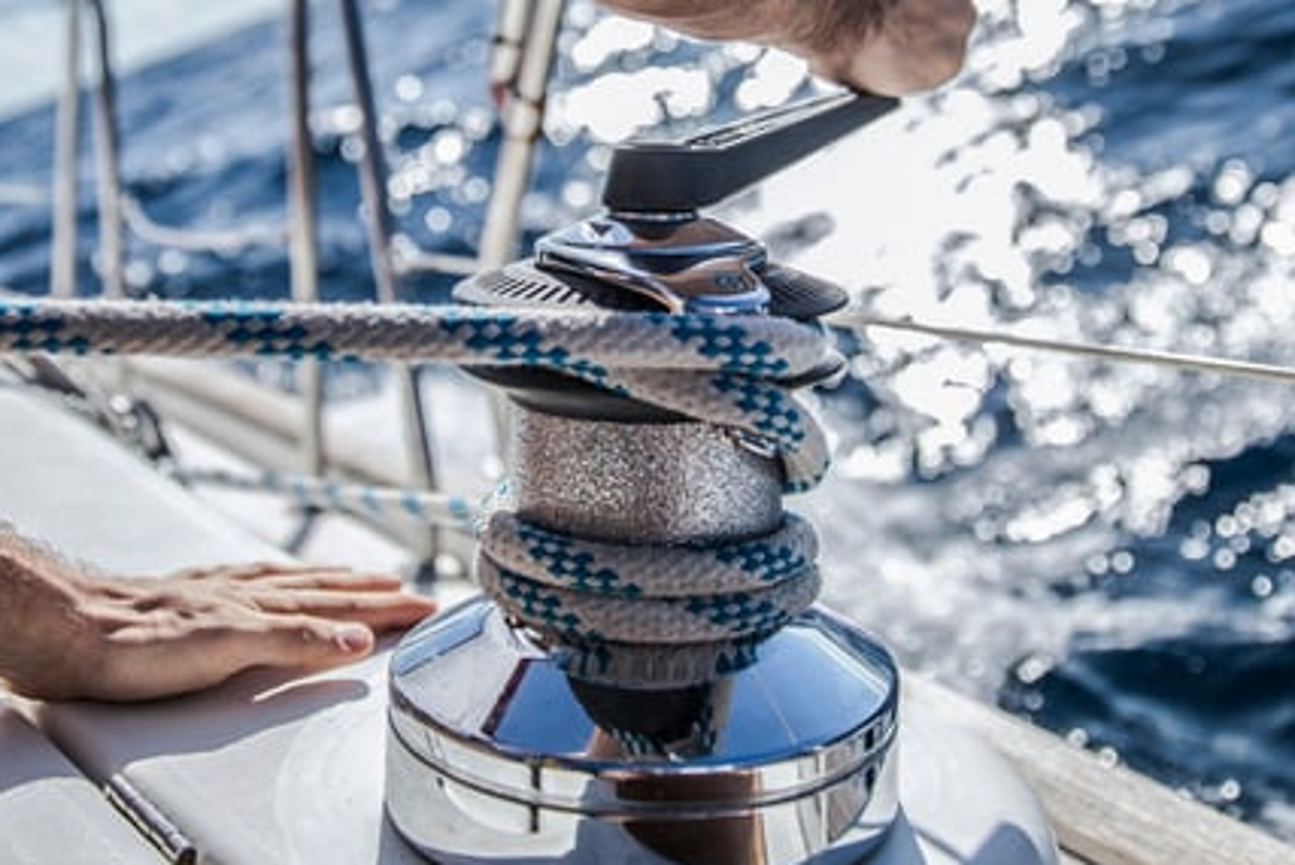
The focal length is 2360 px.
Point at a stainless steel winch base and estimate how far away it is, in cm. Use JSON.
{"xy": [638, 769], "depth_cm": 70.3}
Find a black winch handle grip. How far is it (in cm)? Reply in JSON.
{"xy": [747, 138], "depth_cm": 77.1}
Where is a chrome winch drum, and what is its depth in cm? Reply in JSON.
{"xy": [650, 714], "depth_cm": 72.0}
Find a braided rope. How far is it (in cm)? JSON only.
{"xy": [295, 329], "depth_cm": 65.7}
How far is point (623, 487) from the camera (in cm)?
72.9
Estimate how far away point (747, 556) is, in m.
0.731
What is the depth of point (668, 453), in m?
0.724
